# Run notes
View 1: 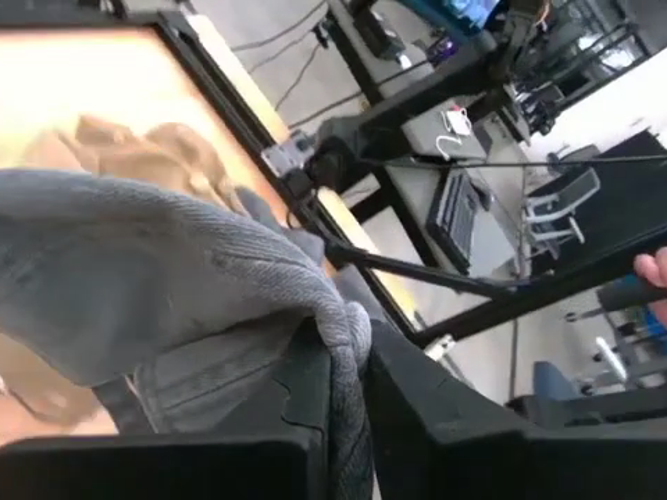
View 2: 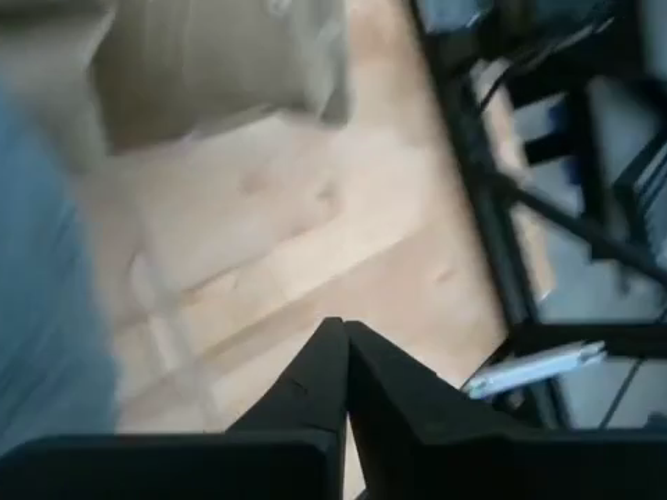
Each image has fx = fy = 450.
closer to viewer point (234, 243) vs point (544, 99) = point (234, 243)
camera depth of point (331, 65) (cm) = 17
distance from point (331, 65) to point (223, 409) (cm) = 25
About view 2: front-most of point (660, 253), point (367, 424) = point (367, 424)
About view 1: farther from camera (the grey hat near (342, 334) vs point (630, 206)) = point (630, 206)
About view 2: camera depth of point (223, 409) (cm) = 32
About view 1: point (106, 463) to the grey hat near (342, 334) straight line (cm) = 6
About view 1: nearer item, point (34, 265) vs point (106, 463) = point (106, 463)
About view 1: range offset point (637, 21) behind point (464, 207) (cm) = 331
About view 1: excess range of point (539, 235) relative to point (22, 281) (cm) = 460
